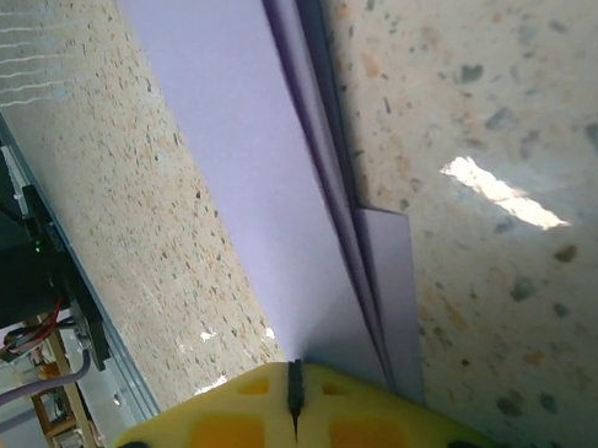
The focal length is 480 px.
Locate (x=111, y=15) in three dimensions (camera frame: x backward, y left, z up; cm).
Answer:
(-13.1, 5.2, 5.8)

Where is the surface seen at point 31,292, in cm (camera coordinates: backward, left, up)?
(-38.8, 21.9, -5.6)

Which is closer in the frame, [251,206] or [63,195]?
[251,206]

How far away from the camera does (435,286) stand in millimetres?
63

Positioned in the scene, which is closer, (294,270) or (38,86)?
(294,270)

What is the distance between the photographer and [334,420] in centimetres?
6.9

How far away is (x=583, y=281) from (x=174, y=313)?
5.84 inches

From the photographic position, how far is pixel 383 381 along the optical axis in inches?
3.03

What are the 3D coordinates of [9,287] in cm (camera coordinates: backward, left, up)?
(-38.0, 23.2, -5.1)

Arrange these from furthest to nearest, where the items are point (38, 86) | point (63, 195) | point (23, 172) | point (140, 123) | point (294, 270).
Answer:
1. point (23, 172)
2. point (63, 195)
3. point (38, 86)
4. point (140, 123)
5. point (294, 270)

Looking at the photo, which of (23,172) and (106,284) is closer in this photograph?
(106,284)

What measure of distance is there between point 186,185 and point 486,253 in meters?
0.088

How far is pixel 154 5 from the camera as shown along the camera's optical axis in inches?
3.39

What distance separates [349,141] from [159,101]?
7.2 centimetres

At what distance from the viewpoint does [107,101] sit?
160mm

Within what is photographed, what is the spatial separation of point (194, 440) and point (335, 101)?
5.1 centimetres

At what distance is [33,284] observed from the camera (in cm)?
38.9

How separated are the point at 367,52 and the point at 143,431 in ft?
0.191

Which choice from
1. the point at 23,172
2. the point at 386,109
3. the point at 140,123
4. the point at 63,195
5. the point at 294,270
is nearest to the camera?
the point at 386,109

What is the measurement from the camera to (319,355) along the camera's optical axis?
0.090 meters

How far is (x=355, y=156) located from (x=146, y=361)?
0.718 ft

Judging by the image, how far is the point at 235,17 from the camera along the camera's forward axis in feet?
0.226

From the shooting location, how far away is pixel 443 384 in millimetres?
68
